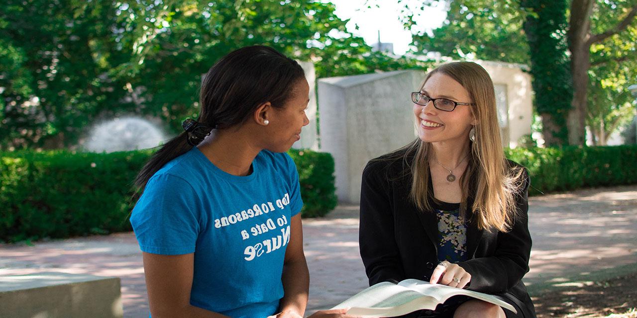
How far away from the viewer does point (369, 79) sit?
47.3 ft

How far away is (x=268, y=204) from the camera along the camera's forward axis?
2.42 metres

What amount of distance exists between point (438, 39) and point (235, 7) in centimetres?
2163

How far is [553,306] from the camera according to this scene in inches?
207

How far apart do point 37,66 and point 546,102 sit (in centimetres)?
1563

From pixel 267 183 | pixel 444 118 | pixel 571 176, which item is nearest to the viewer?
pixel 267 183

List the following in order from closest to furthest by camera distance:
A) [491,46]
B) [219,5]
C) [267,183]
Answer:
1. [267,183]
2. [219,5]
3. [491,46]

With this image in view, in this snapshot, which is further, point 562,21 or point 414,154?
point 562,21

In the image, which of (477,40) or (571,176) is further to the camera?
(477,40)

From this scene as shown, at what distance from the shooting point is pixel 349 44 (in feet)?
60.2

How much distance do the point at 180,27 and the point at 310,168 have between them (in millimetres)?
8775

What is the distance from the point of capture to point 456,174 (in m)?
3.12

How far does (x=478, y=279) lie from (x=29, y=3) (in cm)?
2071

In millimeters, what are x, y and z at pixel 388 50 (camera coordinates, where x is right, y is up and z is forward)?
(2292, 3524, 21312)

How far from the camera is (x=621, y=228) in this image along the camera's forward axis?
33.6ft

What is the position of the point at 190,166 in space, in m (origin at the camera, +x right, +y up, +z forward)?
(-0.43, -0.02, 2.23)

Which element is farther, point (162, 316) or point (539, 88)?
point (539, 88)

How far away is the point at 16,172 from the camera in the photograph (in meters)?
9.38

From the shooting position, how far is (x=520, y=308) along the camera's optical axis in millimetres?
2830

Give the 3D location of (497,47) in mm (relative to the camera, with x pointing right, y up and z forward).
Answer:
(7759, 4845, 28391)

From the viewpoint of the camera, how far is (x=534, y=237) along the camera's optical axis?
9.59 meters

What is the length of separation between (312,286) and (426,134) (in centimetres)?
370

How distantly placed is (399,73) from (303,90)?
1193 centimetres
